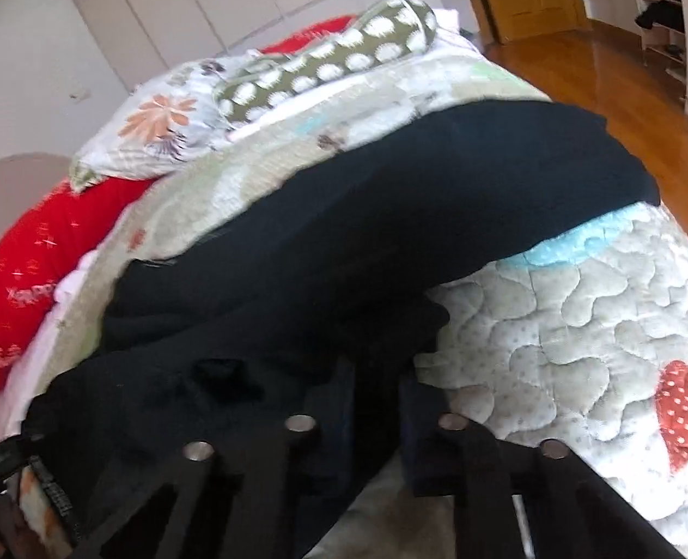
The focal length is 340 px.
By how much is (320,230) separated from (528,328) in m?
0.113

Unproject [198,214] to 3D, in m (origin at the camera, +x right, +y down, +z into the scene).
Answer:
(-0.172, -0.074, 0.363)

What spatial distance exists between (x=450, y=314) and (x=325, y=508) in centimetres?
9.3

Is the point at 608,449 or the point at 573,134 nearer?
the point at 608,449

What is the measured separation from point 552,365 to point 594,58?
87.76 inches

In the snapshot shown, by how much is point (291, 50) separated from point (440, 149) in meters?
0.862

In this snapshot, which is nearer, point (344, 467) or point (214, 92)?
point (344, 467)

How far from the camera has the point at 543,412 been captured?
94 mm

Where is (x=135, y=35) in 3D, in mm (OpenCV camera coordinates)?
(-1474, -1619, 1484)

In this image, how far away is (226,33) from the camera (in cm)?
154.4

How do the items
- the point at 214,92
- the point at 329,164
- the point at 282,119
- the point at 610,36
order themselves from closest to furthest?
the point at 329,164, the point at 282,119, the point at 214,92, the point at 610,36

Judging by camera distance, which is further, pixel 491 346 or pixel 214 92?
pixel 214 92

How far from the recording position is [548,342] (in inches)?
4.25

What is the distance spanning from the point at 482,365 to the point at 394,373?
0.034m

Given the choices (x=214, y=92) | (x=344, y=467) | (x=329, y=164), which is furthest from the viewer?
(x=214, y=92)

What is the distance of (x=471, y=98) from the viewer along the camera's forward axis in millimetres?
246

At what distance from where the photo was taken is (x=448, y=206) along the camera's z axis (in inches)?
5.89

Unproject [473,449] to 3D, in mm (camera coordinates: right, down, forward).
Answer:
(30, 40, 68)

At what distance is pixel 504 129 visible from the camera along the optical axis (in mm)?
171

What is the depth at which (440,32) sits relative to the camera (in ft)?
1.999

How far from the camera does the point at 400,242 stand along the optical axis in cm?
14.9

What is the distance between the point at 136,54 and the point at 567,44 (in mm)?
2975

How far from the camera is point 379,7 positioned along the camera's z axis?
38.9cm
